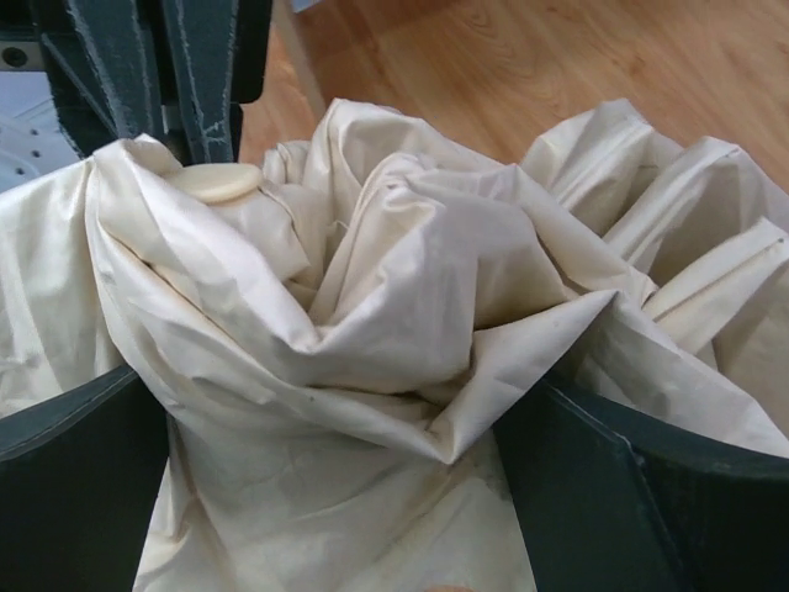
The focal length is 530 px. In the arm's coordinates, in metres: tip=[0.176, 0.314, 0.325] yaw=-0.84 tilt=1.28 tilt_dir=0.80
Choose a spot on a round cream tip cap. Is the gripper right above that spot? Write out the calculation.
Round cream tip cap: pixel (223, 181)
Spot straight below the gripper: (318, 356)
Gap right in the image ≈ -0.002 m
Gap up in the image ≈ 0.017 m
Image right, in the arm's axes = (cos(yaw), sin(yaw)) = (cos(-0.84), sin(-0.84)) = (0.667, -0.745)
Image up, in the arm's axes = (-sin(yaw), cos(yaw)) = (0.745, 0.667)
Move = gap right · image right + gap up · image up = -0.002 · (0.667, -0.745) + 0.017 · (0.745, 0.667) = (0.011, 0.013) m
New position = tip + move = (0.176, 0.314) + (0.011, 0.013) = (0.187, 0.327) m
Distance to move = √(0.011² + 0.013²) = 0.017 m
Lined up (within 0.02 m)? 0.017 < 0.02, so yes
